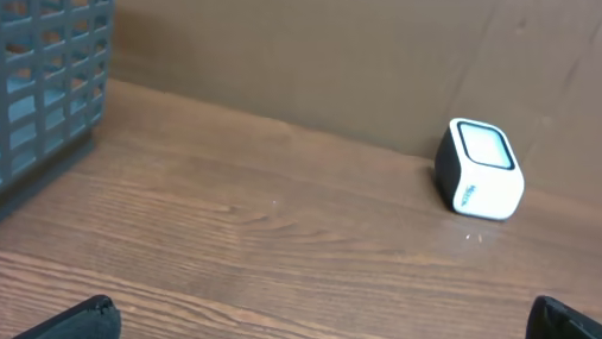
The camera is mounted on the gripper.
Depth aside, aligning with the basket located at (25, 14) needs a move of 7.9in to the left and 2.3in up.
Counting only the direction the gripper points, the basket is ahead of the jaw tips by 8.4in.
